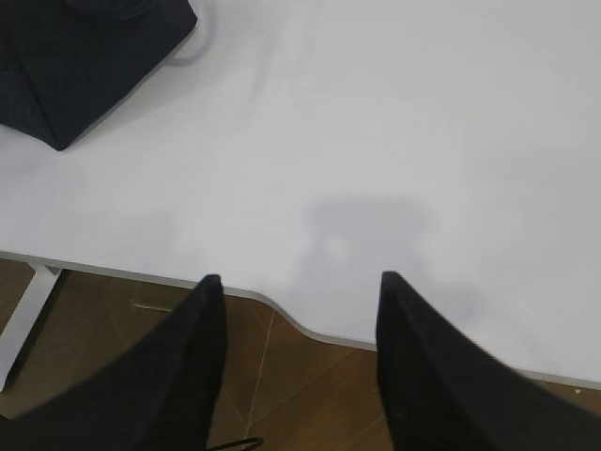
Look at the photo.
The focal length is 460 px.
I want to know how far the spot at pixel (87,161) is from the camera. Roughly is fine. 0.43 metres.
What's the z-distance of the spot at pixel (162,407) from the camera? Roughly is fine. 0.07 metres.
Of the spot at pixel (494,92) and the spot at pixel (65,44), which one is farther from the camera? The spot at pixel (494,92).
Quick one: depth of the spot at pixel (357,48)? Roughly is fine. 0.52 metres.
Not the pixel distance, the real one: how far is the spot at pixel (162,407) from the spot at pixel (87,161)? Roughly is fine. 0.41 metres.
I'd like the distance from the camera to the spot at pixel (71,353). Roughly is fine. 1.05 metres.
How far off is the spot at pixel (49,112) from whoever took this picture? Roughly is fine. 0.40 metres.
